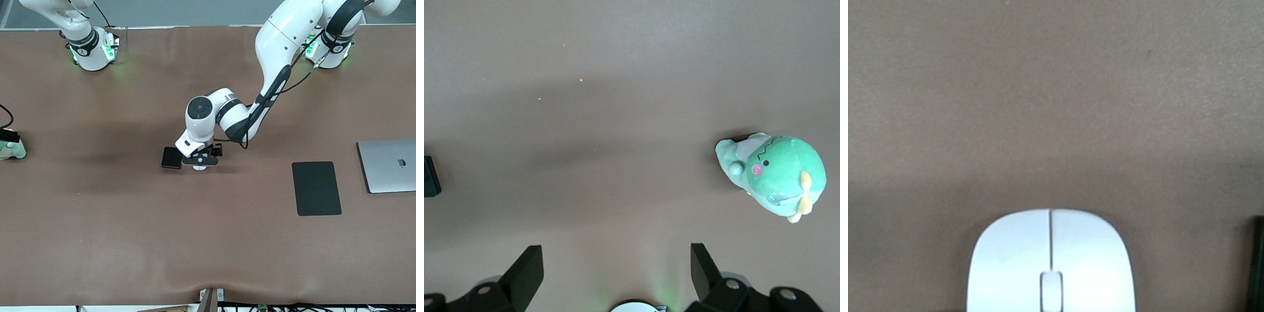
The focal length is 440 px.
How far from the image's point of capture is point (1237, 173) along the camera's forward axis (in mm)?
158

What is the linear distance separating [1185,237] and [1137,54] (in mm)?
68

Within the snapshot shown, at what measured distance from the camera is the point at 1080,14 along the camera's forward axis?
6.18 inches

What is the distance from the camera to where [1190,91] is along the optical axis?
15.8cm

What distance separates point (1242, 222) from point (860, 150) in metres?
0.14

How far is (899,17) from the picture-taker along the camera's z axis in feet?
0.51

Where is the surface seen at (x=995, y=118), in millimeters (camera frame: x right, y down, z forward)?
(-22, -13, 156)

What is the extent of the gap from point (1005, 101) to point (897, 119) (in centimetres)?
3.9

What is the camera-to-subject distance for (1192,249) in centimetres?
15.8

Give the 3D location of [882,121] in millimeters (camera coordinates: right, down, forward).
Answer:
(-62, -12, 156)

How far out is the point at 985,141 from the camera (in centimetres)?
15.6

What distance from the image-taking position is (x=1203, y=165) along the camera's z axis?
15.8cm

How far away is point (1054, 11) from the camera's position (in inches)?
6.18

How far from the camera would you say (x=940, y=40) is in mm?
156

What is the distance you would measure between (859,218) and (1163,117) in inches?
4.56

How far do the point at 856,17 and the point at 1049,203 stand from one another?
9.4 centimetres

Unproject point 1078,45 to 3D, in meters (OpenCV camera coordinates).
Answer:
(0.008, -0.039, 0.157)

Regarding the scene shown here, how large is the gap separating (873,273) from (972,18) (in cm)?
9.9
